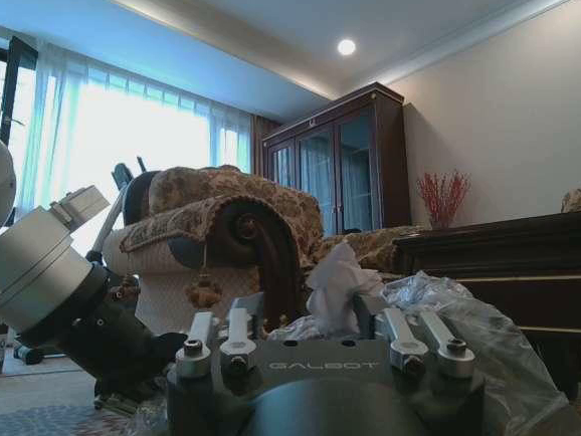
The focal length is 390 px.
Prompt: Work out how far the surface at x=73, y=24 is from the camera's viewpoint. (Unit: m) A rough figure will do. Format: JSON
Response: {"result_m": 2.9}

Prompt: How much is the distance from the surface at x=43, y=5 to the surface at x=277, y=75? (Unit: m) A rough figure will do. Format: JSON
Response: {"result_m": 1.9}

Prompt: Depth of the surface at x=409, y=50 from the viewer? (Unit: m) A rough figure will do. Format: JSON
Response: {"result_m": 3.6}

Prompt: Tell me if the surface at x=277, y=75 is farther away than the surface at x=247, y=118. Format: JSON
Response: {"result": false}

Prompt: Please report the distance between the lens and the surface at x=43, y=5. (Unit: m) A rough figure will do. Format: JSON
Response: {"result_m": 2.7}

